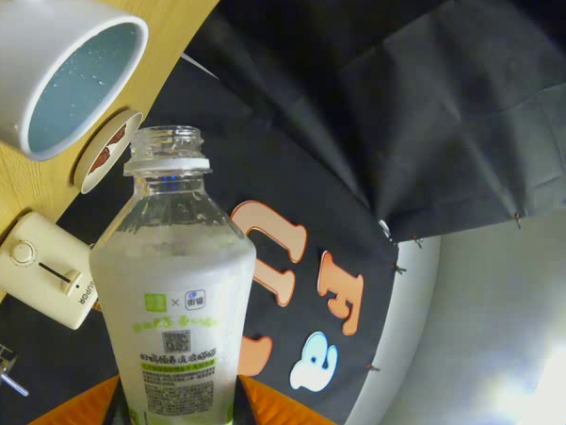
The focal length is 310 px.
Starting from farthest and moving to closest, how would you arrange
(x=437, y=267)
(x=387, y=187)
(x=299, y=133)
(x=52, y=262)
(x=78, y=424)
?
(x=437, y=267)
(x=387, y=187)
(x=299, y=133)
(x=52, y=262)
(x=78, y=424)

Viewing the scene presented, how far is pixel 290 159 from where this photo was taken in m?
1.159

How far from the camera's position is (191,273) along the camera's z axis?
0.264 feet

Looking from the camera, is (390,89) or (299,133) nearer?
(390,89)

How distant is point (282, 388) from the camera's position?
2.614 ft

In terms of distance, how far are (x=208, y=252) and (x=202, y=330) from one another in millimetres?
28

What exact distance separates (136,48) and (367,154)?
4.040ft

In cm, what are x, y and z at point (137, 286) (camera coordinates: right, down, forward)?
(-4.0, 2.4, 7.7)

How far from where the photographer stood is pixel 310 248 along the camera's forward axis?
108.2cm

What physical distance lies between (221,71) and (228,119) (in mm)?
204

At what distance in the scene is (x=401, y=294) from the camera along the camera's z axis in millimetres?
1729

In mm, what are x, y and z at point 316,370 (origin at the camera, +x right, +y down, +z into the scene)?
(157, 605, 941)

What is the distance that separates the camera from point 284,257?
97.0 cm

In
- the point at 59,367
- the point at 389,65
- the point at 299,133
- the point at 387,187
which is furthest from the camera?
the point at 387,187

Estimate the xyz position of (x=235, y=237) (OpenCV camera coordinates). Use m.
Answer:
(-0.015, 0.009, 0.097)

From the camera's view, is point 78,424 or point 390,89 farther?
point 390,89

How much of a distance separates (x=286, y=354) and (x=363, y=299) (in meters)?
0.583

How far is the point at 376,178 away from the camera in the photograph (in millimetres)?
1354

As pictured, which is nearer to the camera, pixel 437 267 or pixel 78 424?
pixel 78 424

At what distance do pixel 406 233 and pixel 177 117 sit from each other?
1423mm

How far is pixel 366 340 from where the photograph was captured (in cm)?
127.0

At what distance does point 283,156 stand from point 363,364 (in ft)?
3.469

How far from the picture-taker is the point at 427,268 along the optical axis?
7.076 ft
